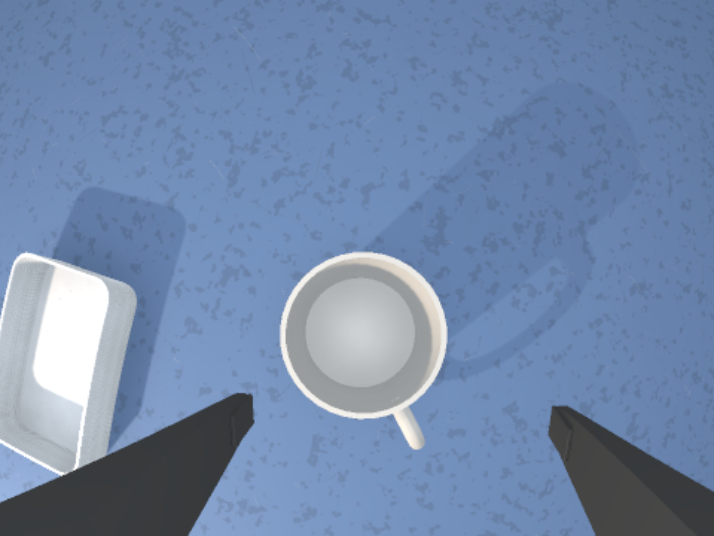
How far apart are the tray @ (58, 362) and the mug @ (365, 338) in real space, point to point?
26.1 centimetres.
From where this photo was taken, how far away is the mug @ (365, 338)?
34.9 centimetres.
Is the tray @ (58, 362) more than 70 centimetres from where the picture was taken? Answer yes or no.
No.
